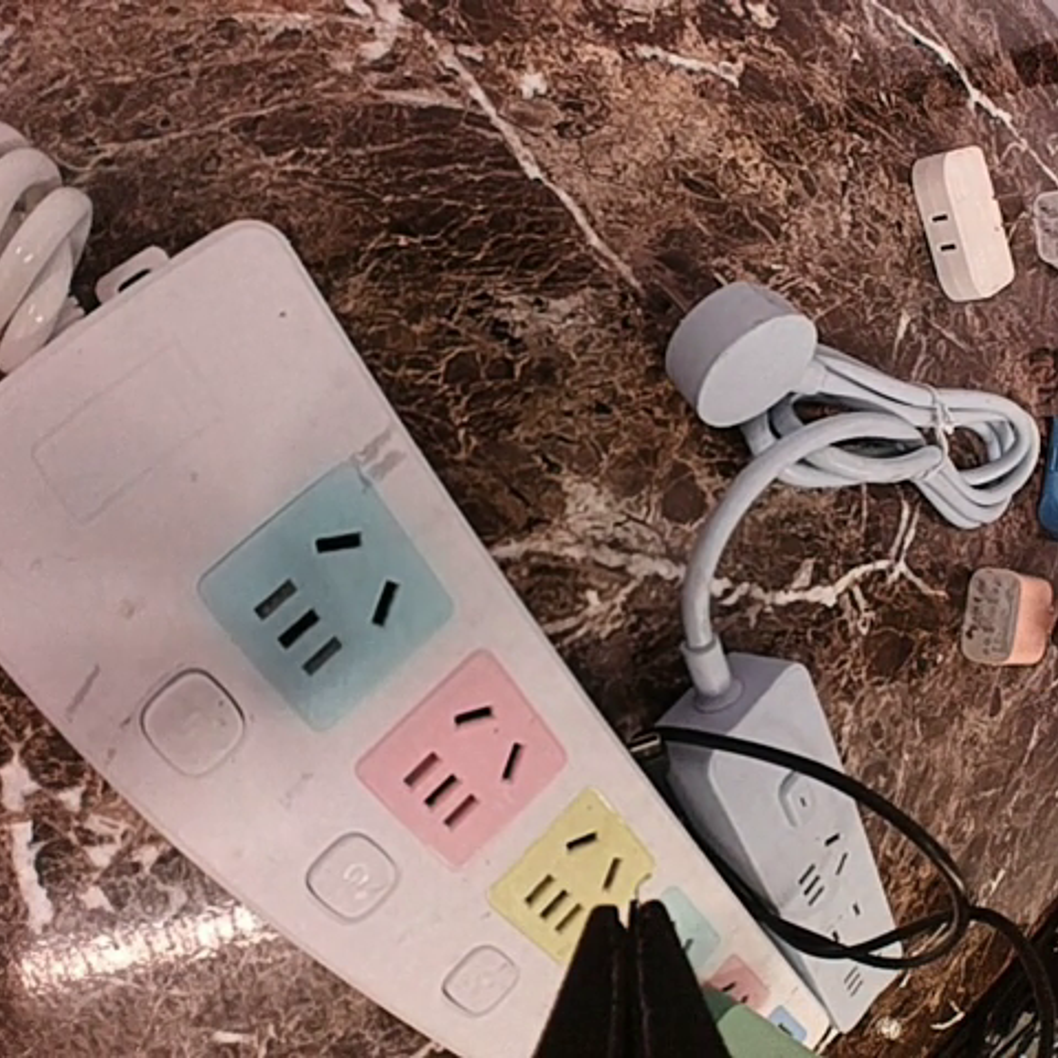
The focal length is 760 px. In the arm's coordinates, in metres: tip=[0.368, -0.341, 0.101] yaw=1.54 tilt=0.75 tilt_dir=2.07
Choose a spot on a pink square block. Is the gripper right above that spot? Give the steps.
Pink square block: at (466, 761)
Going straight down, the gripper lands at: (449, 806)
Offset right in the picture: about 0.004 m
Offset up in the picture: about 0.009 m
Picture right, in the arm's axes = (cos(yaw), sin(yaw)) = (cos(1.54), sin(1.54)) = (0.031, 1.000)
Picture up, in the arm's axes = (-sin(yaw), cos(yaw)) = (-1.000, 0.031)
Move = offset right * picture right + offset up * picture up = 0.004 * (0.031, 1.000) + 0.009 * (-1.000, 0.031) = (-0.009, 0.004) m
Goal = tip + move = (0.368, -0.341) + (-0.009, 0.004) = (0.359, -0.337) m
Distance to move = sqrt((-0.009)^2 + 0.004^2) = 0.010 m
Lined up (within 0.02 m)? 0.010 < 0.02, so yes
